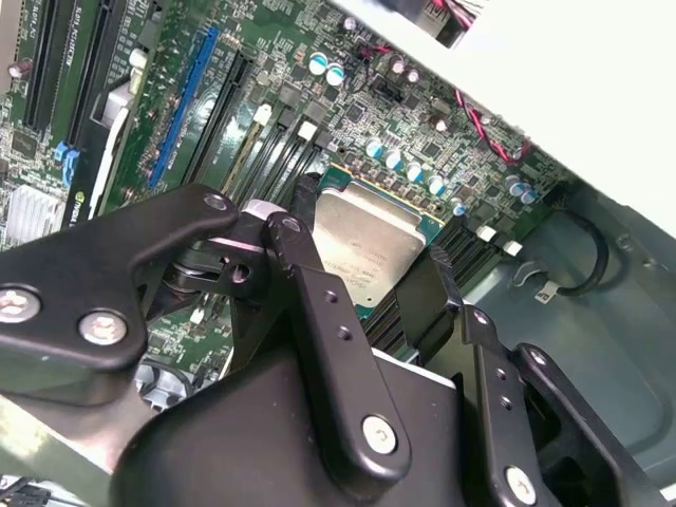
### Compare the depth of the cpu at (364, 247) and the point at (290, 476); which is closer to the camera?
The point at (290, 476), it seems.

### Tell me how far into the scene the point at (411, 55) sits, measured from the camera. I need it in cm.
6.0 cm from the camera.

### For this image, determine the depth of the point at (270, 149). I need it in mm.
It's 223 mm away.

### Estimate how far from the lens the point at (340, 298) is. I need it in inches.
The camera is 3.6 in from the point at (340, 298).

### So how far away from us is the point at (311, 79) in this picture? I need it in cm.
The point at (311, 79) sits about 20.3 cm away.

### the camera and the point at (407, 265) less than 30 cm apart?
yes

